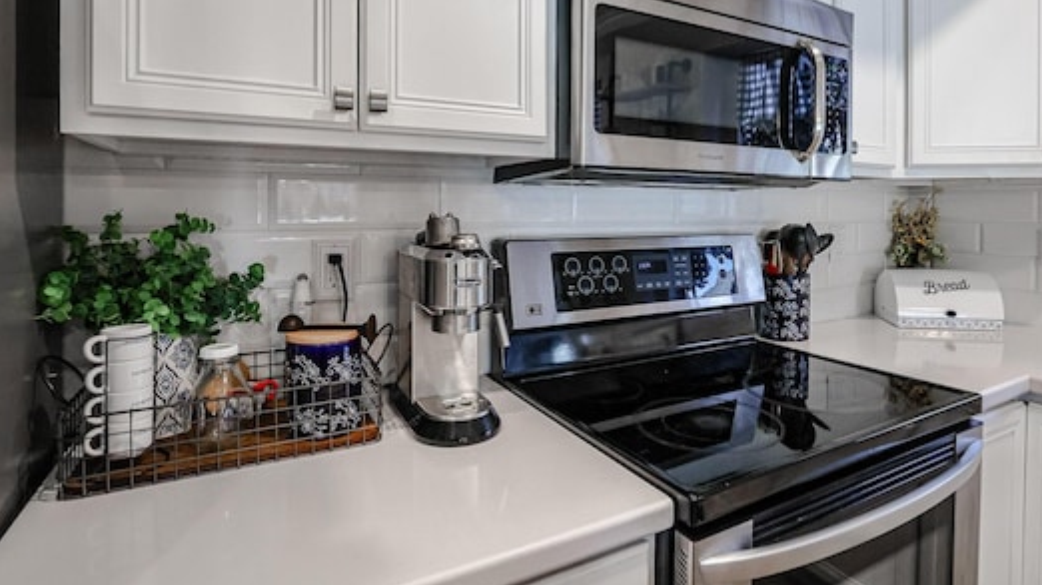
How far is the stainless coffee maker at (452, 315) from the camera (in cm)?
102.4
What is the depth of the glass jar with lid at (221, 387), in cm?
95.7
